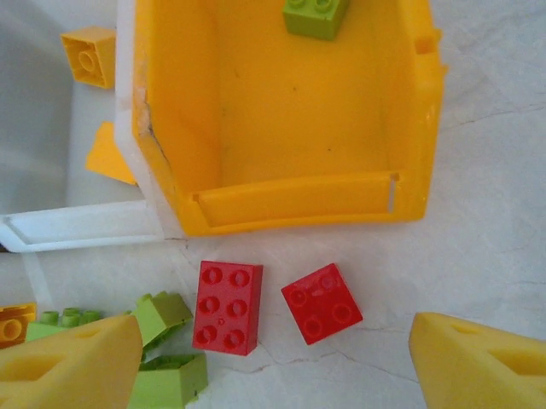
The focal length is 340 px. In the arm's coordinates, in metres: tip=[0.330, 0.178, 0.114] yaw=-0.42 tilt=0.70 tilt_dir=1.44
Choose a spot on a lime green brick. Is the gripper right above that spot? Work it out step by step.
Lime green brick: at (317, 19)
Where the gripper would land: (311, 306)
Offset right in the picture ~ 0.011 m
Offset up in the picture ~ 0.162 m
Picture right, in the arm's axes = (cos(yaw), sin(yaw)) = (cos(-0.42), sin(-0.42)) = (0.913, -0.408)
Picture up, in the arm's axes = (-sin(yaw), cos(yaw)) = (0.408, 0.913)
Move = offset right * picture right + offset up * picture up = 0.011 * (0.913, -0.408) + 0.162 * (0.408, 0.913) = (0.076, 0.143) m
Target = tip + move = (0.330, 0.178) + (0.076, 0.143) = (0.406, 0.321) m
Length of the move = sqrt(0.076**2 + 0.143**2) = 0.162 m
Lined up (within 0.02 m)? 0.162 >= 0.02, so no
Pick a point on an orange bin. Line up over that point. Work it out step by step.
Orange bin: at (266, 127)
Where the gripper would land: (311, 306)
Offset right in the picture ~ -0.025 m
Offset up in the picture ~ 0.106 m
Picture right, in the arm's axes = (cos(yaw), sin(yaw)) = (cos(-0.42), sin(-0.42)) = (0.913, -0.408)
Picture up, in the arm's axes = (-sin(yaw), cos(yaw)) = (0.408, 0.913)
Move = offset right * picture right + offset up * picture up = -0.025 * (0.913, -0.408) + 0.106 * (0.408, 0.913) = (0.020, 0.107) m
Target = tip + move = (0.330, 0.178) + (0.020, 0.107) = (0.350, 0.285) m
Length of the move = sqrt(0.020**2 + 0.107**2) = 0.109 m
Lined up before the move (within 0.02 m)? 0.109 >= 0.02, so no
